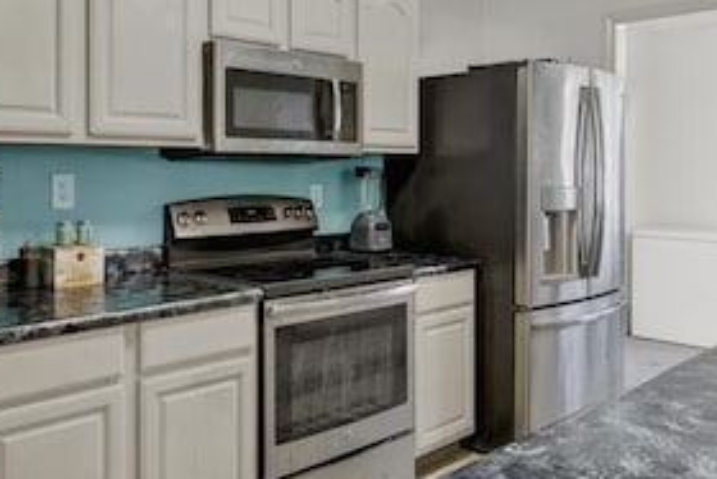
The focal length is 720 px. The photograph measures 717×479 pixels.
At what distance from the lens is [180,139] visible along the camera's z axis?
2.44 metres

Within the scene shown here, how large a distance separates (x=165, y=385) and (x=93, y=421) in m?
0.22

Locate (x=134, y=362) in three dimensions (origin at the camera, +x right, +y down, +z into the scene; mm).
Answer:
(-637, 340, 2062)

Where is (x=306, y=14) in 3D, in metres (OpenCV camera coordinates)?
(-0.21, -0.90, 2.79)

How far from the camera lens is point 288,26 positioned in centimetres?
273

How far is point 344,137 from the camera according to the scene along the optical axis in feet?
9.80

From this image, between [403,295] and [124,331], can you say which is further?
[403,295]

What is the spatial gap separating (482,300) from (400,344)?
0.60 m

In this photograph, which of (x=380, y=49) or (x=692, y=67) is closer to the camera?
(x=380, y=49)

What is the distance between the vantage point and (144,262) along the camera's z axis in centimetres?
270

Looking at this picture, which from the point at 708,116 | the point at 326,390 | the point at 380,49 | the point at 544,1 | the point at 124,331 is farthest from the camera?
the point at 708,116

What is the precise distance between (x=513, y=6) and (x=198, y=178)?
2.26 meters

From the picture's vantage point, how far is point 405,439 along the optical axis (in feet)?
9.59

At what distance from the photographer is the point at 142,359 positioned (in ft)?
6.81

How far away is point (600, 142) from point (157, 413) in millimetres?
2404

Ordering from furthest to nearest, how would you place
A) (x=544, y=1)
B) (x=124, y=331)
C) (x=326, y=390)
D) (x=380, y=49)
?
(x=544, y=1)
(x=380, y=49)
(x=326, y=390)
(x=124, y=331)

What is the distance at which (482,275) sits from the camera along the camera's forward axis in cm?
328

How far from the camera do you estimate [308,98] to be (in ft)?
9.32

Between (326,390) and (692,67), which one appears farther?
(692,67)

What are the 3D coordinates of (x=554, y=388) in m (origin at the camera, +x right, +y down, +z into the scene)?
(0.86, 0.64, 3.33)

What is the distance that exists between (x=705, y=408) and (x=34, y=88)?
1878mm

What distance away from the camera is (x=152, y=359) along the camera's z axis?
209cm

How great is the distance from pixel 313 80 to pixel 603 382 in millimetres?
2054
